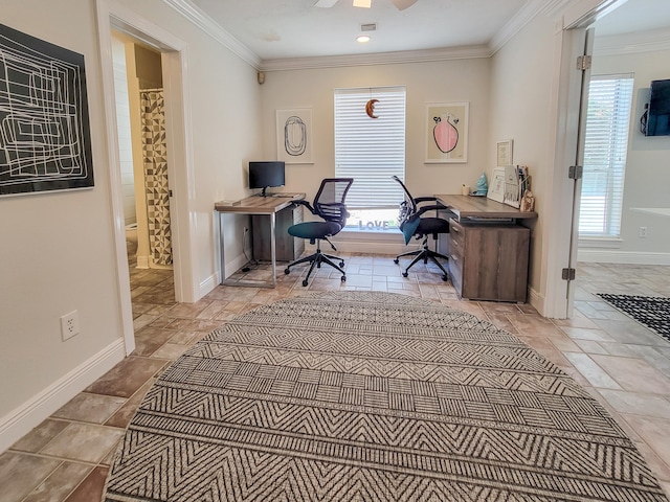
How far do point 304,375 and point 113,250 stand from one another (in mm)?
1357

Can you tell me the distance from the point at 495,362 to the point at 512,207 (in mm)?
1733

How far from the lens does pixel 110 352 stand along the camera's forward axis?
2.35 m

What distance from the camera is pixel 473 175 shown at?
482 centimetres

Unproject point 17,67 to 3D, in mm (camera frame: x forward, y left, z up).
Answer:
(1667, 1353, 782)

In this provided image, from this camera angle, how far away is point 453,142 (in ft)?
15.7

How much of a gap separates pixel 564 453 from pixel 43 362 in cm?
238

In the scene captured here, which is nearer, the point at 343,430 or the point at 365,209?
the point at 343,430

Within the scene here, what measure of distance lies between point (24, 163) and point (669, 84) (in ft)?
18.5

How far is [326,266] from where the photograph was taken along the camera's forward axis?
465 centimetres

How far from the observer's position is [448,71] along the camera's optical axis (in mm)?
4680

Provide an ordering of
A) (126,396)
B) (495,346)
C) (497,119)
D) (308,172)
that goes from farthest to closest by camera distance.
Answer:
(308,172) > (497,119) > (495,346) > (126,396)

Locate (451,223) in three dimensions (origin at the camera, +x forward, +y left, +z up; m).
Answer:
(3.91, -1.16, 0.28)

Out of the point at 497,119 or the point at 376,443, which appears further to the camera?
the point at 497,119

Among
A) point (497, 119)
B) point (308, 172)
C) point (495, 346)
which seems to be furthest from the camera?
point (308, 172)

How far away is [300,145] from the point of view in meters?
5.12

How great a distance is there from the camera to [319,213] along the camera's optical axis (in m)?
4.41

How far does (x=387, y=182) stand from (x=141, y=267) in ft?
10.5

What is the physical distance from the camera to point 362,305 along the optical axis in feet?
10.9

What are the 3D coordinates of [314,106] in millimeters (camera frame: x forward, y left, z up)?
(5008, 261, 1855)

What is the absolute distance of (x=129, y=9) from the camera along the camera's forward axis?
2.46m

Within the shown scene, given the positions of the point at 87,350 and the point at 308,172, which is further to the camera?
the point at 308,172

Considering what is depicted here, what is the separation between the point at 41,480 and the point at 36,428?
0.40 m
